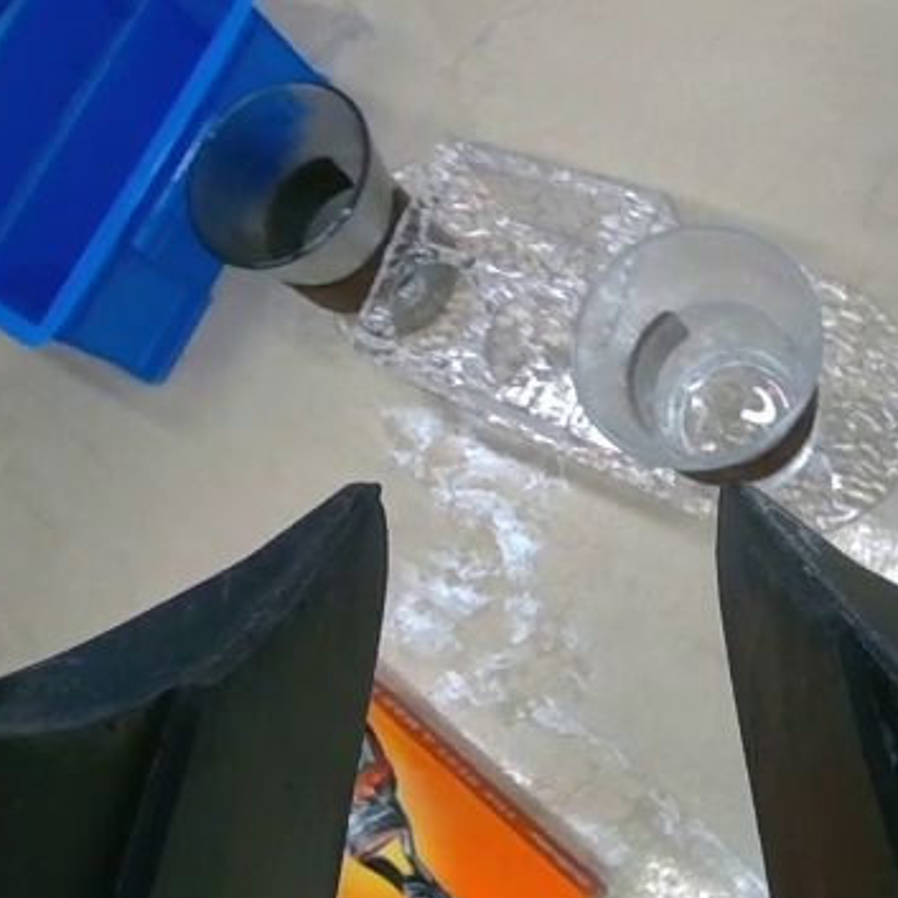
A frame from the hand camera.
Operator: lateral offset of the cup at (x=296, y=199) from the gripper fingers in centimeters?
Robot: Estimate: 11.7 cm to the left.
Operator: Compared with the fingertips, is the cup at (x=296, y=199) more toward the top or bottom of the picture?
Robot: The cup at (x=296, y=199) is nearer the top of the picture than the fingertips.
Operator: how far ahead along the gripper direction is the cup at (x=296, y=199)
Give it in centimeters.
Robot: 27.2 cm from the fingertips.
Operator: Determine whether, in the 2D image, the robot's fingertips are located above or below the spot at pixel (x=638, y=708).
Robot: The robot's fingertips appear above the spot at pixel (x=638, y=708) in the 2D image.
